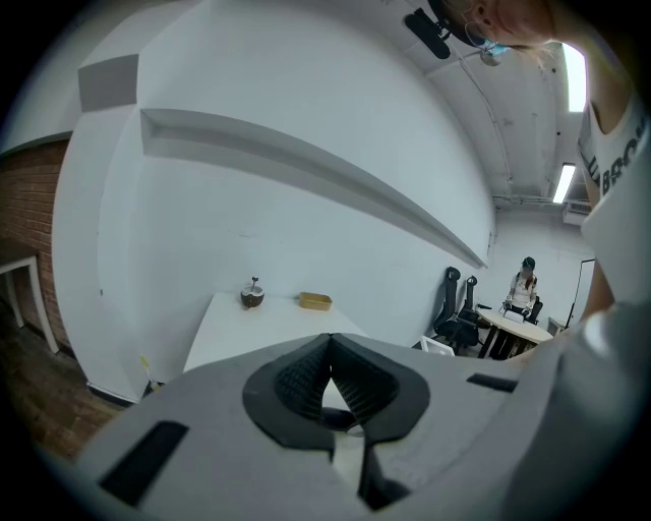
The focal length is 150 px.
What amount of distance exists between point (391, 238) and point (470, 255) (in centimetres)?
232.3

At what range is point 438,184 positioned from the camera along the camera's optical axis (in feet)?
3.652

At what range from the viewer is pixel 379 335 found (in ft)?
4.272

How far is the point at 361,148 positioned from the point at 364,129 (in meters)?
0.131

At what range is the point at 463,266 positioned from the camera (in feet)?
6.837

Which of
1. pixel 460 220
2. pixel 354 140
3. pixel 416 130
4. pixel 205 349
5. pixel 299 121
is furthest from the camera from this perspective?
pixel 460 220

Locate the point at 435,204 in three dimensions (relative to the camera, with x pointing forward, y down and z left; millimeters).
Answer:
(1115, -468, -923)

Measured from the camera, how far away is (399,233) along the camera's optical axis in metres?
1.161

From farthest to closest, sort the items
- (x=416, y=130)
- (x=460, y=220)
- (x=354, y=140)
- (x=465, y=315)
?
(x=465, y=315), (x=460, y=220), (x=416, y=130), (x=354, y=140)

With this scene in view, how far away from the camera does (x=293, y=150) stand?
65.7 cm

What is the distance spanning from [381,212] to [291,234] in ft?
2.175

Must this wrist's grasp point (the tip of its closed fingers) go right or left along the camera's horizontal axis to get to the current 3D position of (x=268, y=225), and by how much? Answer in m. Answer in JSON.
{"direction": "left", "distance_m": 0.303}

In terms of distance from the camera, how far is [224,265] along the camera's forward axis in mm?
659

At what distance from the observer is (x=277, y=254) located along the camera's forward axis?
768 millimetres

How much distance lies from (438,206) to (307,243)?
1197 mm

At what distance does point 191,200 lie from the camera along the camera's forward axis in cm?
54.3

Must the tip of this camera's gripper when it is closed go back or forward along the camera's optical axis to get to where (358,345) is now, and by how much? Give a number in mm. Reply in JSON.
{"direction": "back", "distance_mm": 20}

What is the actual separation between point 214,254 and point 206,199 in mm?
259

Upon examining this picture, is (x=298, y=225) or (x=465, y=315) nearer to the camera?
(x=298, y=225)

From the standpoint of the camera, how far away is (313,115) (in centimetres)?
56.4

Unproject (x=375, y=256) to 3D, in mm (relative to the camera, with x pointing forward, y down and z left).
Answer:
(1079, -13, -347)

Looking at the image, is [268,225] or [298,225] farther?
[298,225]

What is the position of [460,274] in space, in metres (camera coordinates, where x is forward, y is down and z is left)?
(1.782, 0.220, -1.881)

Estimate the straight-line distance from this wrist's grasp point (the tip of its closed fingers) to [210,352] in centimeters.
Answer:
42.8

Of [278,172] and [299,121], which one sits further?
[278,172]

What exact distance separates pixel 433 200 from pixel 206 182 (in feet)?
5.065

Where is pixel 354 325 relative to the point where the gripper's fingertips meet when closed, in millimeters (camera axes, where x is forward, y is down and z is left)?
(588, 266, -121)
